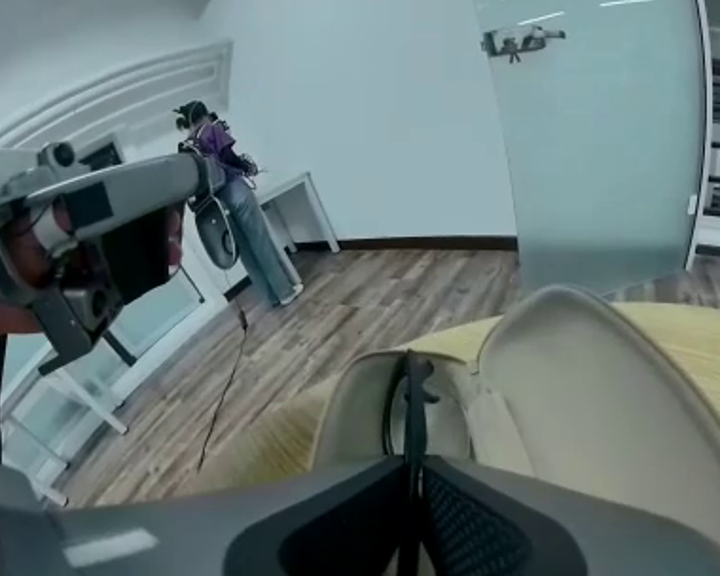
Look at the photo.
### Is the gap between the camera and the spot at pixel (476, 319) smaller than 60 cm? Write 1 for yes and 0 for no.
0

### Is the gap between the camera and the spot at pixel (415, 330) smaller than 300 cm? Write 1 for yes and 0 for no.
1

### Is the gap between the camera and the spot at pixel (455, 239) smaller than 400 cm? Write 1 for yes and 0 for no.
1

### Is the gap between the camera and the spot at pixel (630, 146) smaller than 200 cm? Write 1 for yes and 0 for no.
1

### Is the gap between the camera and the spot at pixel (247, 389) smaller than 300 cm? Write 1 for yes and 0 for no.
1

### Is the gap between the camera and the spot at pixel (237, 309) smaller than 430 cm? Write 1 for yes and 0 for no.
1

